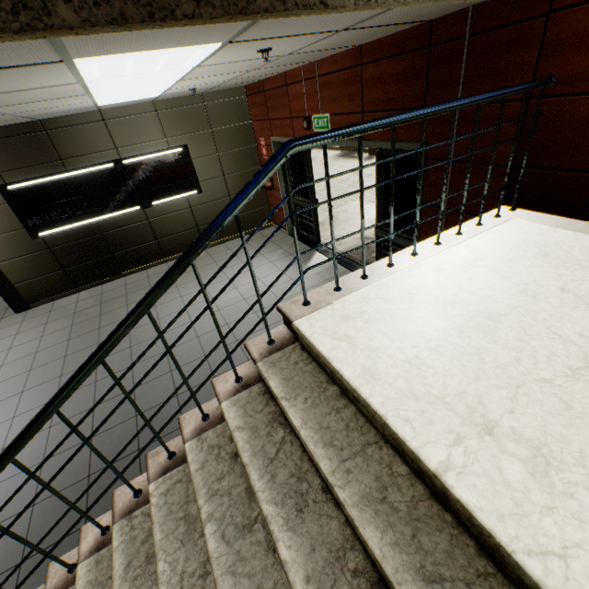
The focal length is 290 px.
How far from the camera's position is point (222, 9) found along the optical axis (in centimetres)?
114

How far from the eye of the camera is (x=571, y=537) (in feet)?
2.74

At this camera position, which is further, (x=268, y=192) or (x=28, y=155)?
(x=268, y=192)

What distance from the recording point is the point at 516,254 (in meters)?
2.07

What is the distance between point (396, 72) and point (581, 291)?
9.58 feet

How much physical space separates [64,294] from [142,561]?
6745 millimetres

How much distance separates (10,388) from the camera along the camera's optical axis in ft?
14.4

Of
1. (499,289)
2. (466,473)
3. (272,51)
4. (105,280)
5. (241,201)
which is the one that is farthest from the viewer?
(105,280)

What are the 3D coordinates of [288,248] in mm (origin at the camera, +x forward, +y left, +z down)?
(6980, 142, -1102)

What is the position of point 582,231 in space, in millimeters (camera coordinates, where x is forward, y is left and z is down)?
(2189, -2138, -469)

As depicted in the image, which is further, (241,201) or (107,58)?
(107,58)

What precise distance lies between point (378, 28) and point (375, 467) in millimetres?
3372

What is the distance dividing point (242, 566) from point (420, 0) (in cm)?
283

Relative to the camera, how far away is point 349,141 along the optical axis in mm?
4266

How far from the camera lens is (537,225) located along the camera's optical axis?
2.37m

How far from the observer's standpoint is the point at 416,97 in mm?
3129

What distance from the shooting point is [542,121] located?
7.53 feet

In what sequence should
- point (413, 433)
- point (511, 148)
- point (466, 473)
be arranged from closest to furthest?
point (466, 473), point (413, 433), point (511, 148)

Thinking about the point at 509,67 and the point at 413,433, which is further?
the point at 509,67

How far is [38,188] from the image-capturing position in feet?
18.5

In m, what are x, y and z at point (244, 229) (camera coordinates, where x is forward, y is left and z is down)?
(8.01, 1.36, -1.76)

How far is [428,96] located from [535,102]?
1.03m

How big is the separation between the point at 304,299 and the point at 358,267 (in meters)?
3.99
